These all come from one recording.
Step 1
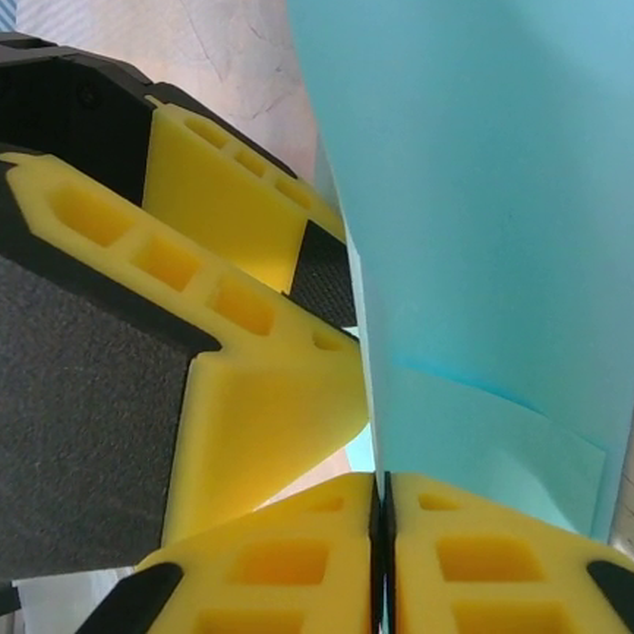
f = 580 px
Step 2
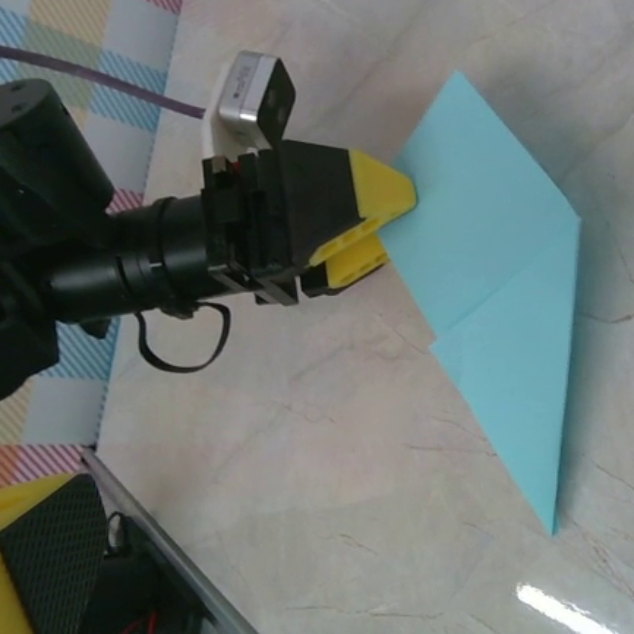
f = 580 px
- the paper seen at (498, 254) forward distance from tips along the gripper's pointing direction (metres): 0.171
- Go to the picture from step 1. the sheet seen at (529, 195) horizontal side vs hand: right
